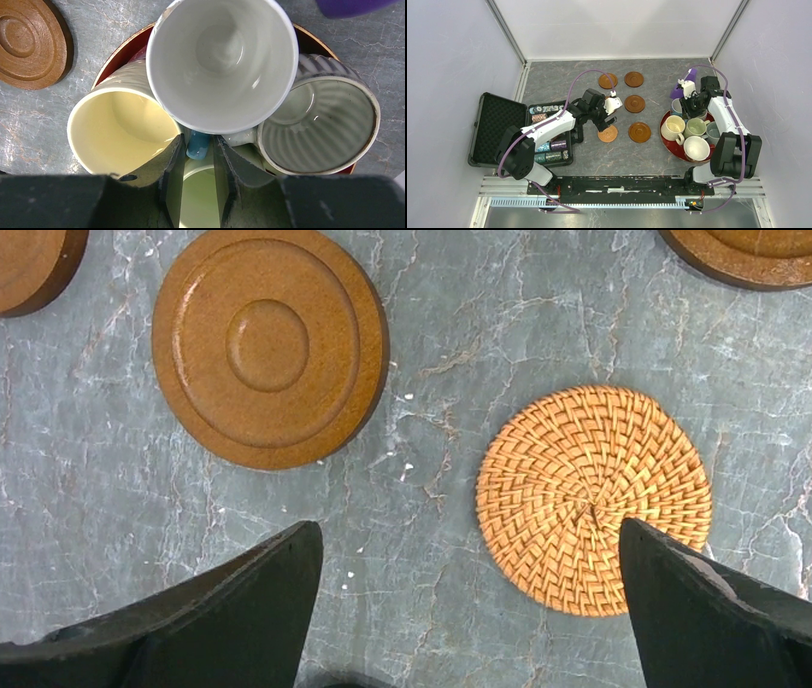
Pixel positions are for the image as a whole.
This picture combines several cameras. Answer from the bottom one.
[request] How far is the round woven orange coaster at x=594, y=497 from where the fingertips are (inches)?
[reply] 3.5 inches.
